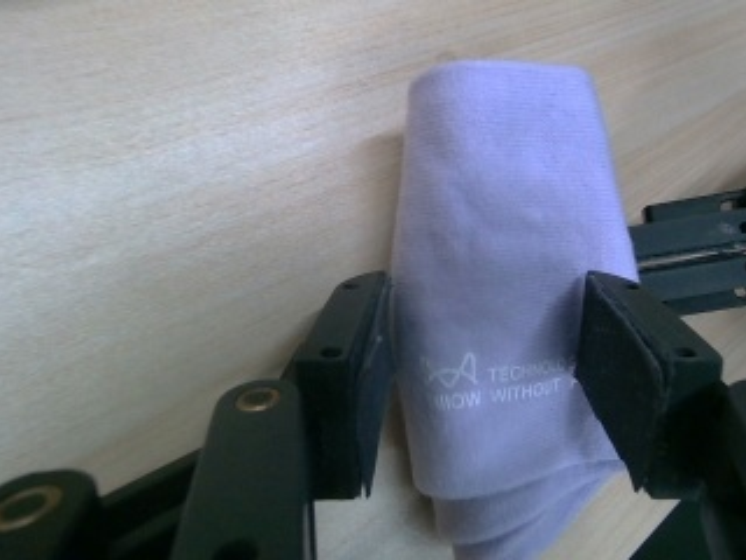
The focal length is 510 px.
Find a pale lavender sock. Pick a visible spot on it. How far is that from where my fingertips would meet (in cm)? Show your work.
Where the fingertips would meet: at (481, 313), depth ~ 11.4 cm
Pale lavender sock: at (511, 225), depth ~ 8.7 cm
Ahead = object depth - fingertip depth = 8.7 - 11.4 = -2.7 cm
Right of the fingertips ~ 0.3 cm
Down from the fingertips ~ -1.7 cm
Total distance = sqrt(ahead**2 + right**2 + down**2) = sqrt((-2.7)**2 + 0.3**2 + (-1.7)**2) = 3.2 cm
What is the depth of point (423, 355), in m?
0.088
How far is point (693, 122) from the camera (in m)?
0.176
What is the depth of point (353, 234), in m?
0.115
